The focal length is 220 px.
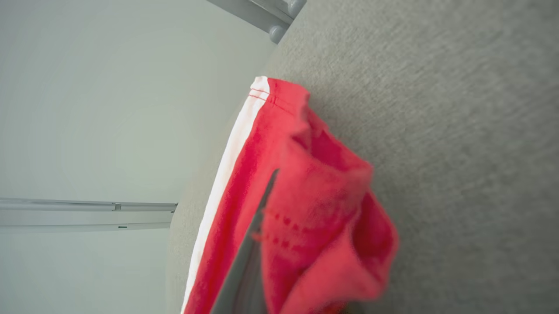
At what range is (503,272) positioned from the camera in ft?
0.20

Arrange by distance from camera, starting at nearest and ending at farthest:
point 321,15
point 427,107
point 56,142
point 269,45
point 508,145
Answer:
1. point 508,145
2. point 427,107
3. point 321,15
4. point 269,45
5. point 56,142

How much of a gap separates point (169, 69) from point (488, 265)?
1.996ft

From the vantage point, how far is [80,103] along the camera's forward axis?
1.758ft

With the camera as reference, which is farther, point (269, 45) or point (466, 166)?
point (269, 45)

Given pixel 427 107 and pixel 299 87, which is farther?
pixel 299 87

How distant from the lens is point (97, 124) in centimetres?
60.0

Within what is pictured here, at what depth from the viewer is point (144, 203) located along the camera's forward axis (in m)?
1.06

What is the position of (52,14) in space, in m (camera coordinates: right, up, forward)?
(-0.419, 0.262, 0.369)

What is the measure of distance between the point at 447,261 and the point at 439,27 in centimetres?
9.4

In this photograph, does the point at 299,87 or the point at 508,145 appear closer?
the point at 508,145

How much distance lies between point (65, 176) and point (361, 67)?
105.0 centimetres

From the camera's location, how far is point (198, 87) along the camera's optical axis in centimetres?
57.6

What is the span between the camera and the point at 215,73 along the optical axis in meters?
0.55

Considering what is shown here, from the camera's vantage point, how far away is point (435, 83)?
0.284ft

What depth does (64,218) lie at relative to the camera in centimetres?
87.4

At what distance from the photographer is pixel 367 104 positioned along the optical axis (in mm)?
111

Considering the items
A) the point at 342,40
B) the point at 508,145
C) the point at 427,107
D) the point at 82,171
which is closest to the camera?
the point at 508,145

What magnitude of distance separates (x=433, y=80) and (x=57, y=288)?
1.21m

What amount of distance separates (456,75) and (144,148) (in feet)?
2.75

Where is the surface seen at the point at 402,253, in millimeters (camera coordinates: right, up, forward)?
(50, -40, 86)

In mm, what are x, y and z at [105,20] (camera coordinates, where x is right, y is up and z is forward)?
(-336, 263, 401)

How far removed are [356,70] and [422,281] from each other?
0.10 m
